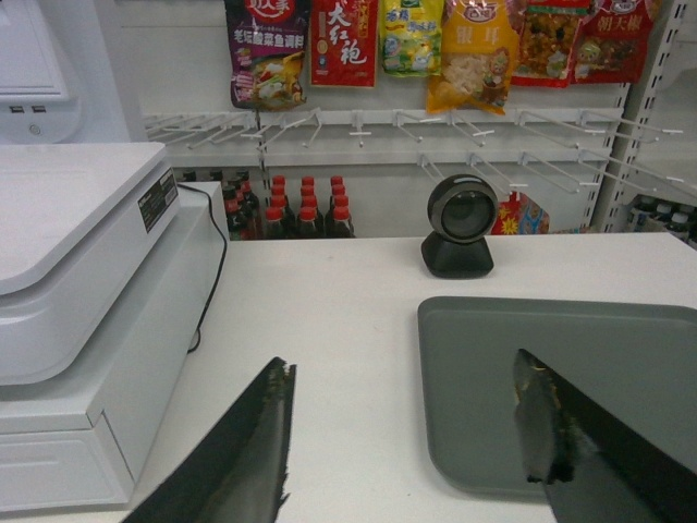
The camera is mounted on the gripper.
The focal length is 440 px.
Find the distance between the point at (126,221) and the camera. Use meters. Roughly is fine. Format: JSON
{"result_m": 0.36}
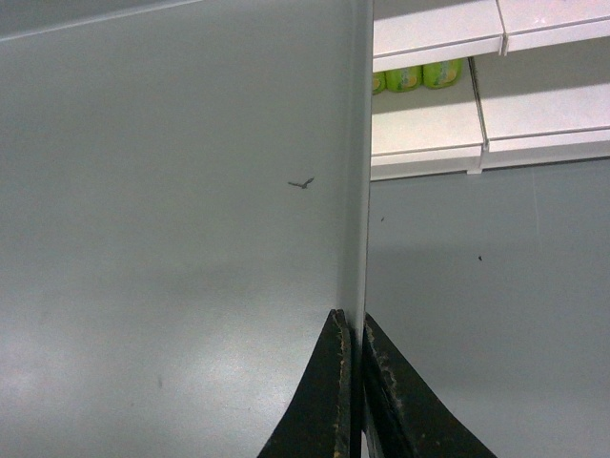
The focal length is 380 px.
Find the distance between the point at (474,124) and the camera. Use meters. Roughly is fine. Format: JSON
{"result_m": 0.95}
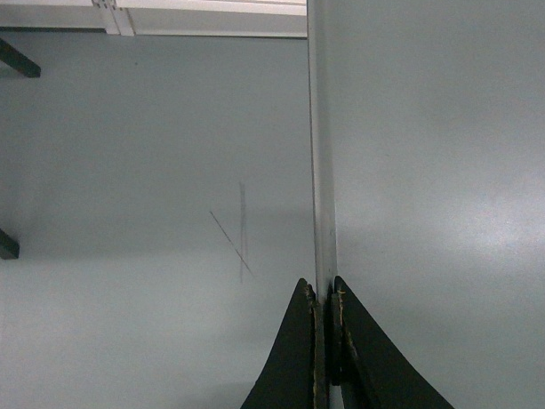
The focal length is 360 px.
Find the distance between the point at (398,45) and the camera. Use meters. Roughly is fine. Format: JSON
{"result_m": 0.13}
